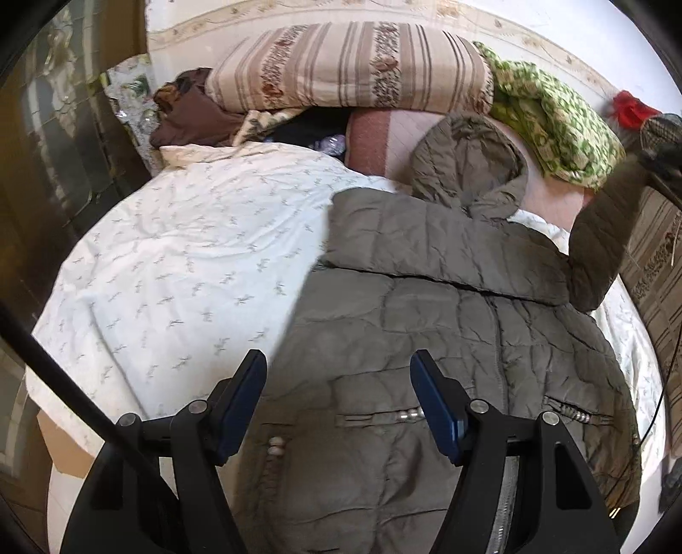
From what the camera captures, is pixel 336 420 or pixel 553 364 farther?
pixel 553 364

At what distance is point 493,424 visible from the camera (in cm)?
6.1

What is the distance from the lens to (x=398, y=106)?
0.528 m

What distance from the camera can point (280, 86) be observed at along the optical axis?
505mm

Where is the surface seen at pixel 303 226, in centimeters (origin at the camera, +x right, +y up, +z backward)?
(-6.0, 10.0, -43.5)

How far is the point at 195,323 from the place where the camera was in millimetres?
290

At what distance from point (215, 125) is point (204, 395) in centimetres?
63.2

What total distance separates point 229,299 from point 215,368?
0.328 feet

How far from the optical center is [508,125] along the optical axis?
0.545 m

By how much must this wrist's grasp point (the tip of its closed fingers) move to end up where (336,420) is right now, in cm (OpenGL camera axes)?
(-0.2, -8.4, -7.9)

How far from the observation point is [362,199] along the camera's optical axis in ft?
1.293

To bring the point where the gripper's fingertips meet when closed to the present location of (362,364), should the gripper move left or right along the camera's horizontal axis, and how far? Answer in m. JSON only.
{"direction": "right", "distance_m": 0.023}

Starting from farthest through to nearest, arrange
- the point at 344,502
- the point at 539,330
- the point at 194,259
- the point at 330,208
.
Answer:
1. the point at 330,208
2. the point at 194,259
3. the point at 539,330
4. the point at 344,502

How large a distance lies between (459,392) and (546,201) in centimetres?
75.1

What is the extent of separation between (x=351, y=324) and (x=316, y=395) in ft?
0.283

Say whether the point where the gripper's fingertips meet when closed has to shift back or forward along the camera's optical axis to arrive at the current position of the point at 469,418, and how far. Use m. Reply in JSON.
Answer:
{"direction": "back", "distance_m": 0.063}

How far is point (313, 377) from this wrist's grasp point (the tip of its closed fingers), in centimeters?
11.7

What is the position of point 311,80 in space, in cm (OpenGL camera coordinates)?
(-6.6, 49.3, -48.7)

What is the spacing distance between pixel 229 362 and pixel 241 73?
2.236 feet

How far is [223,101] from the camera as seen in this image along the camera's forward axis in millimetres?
541

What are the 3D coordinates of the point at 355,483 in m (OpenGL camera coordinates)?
(0.013, -0.157, -0.166)

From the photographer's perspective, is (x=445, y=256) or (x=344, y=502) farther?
(x=445, y=256)

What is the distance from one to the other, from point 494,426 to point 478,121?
2.027 ft

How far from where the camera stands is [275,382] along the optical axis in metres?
0.229

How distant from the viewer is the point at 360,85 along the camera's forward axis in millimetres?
483

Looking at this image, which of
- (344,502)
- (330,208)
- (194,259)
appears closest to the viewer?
(344,502)

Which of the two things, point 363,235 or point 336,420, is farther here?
point 363,235
